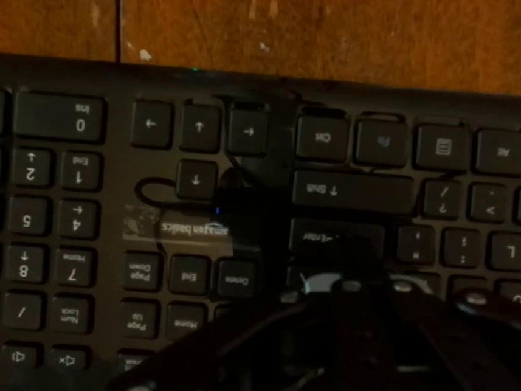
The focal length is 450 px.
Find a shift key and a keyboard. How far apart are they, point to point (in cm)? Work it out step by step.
Shift key: at (379, 193), depth ≈ 17.6 cm
Keyboard: at (122, 196), depth ≈ 17.7 cm
Gap in the image plane ≈ 10.2 cm
Depth gap = 17.7 - 17.6 = 0.1 cm
Distance = sqrt(gap in the image plane^2 + depth gap^2) = sqrt(10.2^2 + 0.1^2) = 10.2 cm
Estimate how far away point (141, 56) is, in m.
0.188
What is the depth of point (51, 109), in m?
0.174
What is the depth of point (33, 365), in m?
0.178
